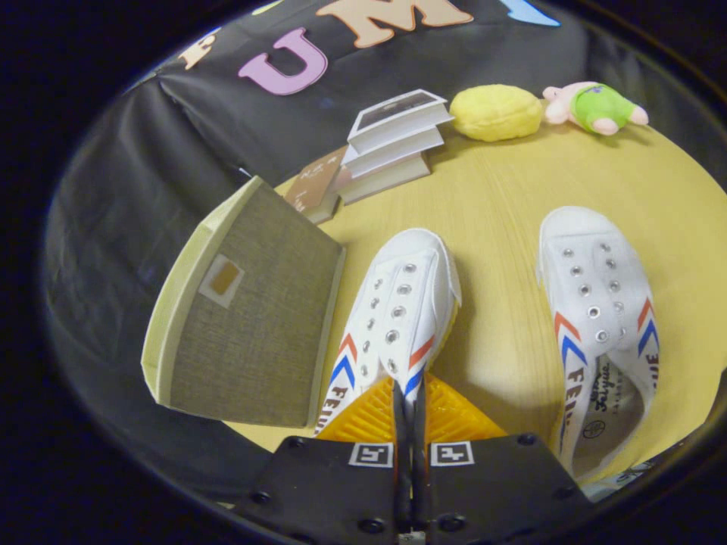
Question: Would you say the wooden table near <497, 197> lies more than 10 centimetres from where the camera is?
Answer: yes

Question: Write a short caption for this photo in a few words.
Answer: Robot gripper reaching for a white sneaker

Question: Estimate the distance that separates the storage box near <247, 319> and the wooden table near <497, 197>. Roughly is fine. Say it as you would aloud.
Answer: thirty-two centimetres

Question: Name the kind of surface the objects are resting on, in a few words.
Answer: a light wooden tabletop

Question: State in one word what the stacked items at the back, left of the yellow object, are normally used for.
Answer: reading

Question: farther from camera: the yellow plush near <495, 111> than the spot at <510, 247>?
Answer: yes

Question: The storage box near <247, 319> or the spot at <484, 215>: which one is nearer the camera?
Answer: the storage box near <247, 319>

